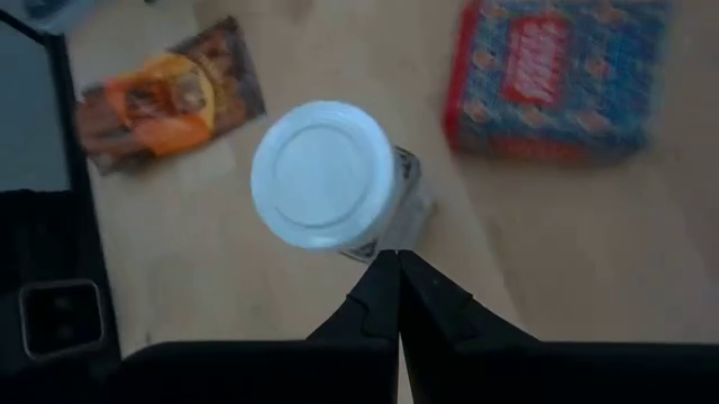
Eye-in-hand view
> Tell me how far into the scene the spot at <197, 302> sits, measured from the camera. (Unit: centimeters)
~23.4 centimeters
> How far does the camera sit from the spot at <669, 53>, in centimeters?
~18.3 centimeters
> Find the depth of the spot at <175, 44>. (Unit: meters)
~0.267 meters
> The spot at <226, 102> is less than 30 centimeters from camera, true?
yes
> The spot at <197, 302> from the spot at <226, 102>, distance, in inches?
~5.2 inches
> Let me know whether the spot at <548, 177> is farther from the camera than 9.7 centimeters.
yes
